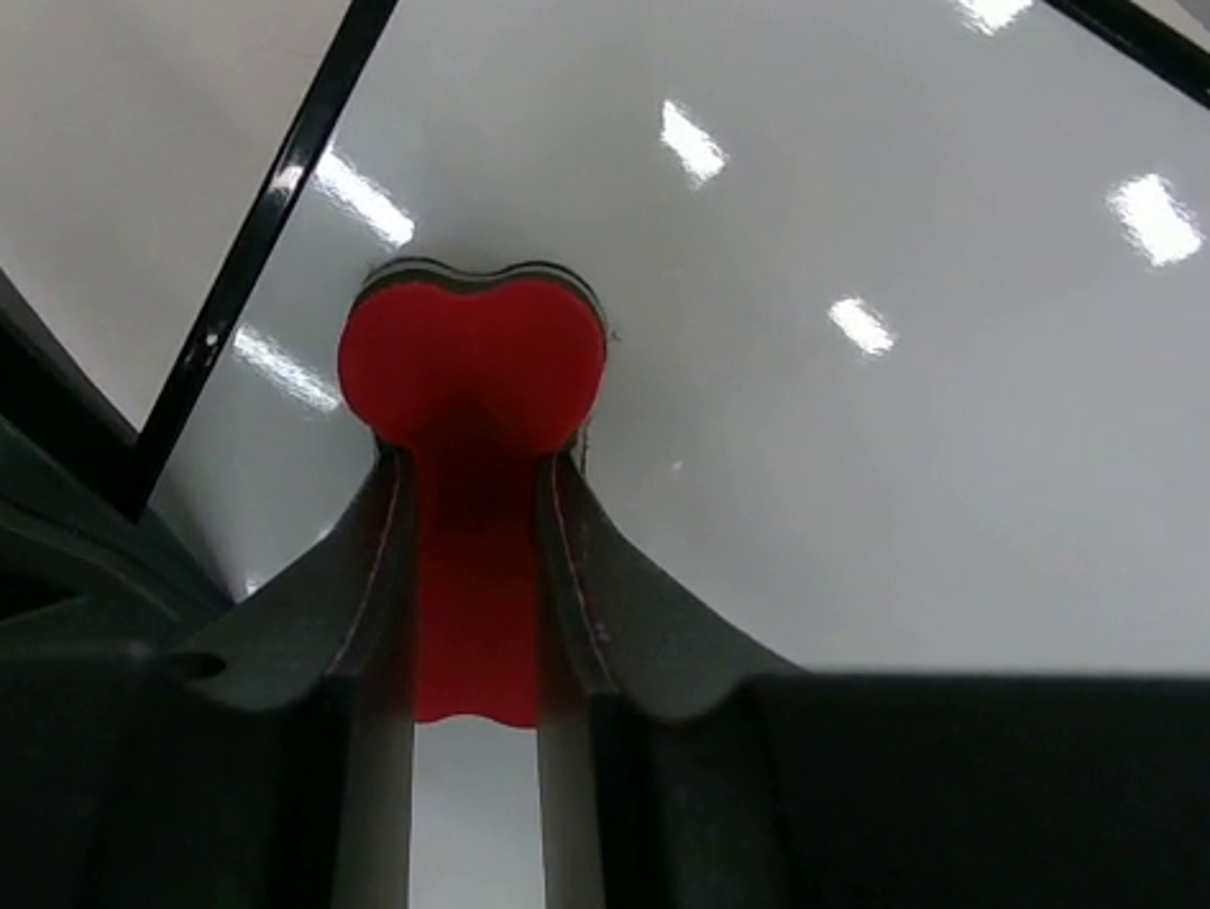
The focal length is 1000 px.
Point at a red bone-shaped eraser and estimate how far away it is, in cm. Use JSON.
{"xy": [471, 385], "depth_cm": 15.1}
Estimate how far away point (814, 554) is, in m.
0.183
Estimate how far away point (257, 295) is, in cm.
16.7
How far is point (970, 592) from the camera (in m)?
0.174
